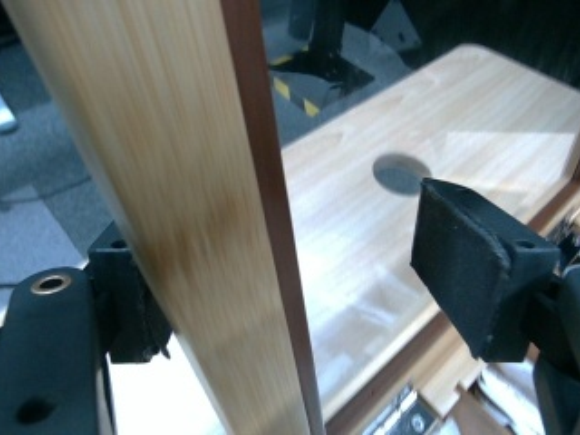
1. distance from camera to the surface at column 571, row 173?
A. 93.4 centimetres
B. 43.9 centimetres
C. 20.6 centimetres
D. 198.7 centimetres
C. 20.6 centimetres
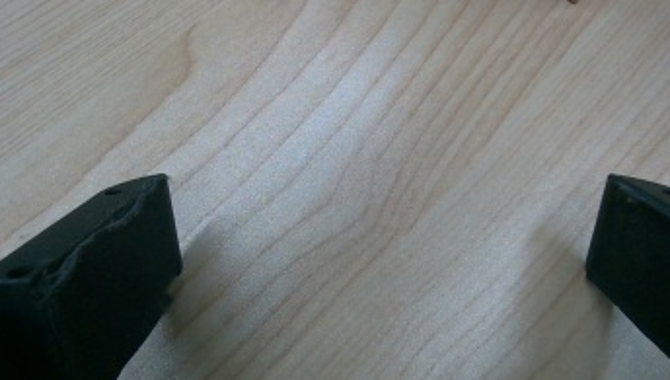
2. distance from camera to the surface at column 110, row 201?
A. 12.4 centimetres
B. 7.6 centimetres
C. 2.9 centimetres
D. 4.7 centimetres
B. 7.6 centimetres
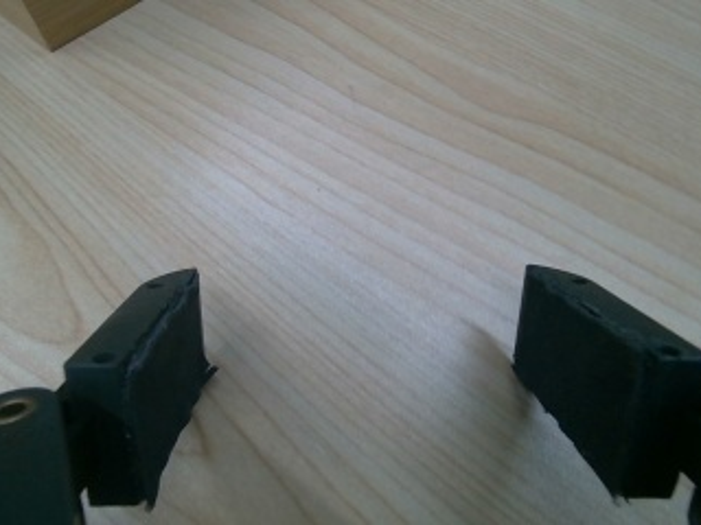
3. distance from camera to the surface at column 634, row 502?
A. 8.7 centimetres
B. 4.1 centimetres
A. 8.7 centimetres
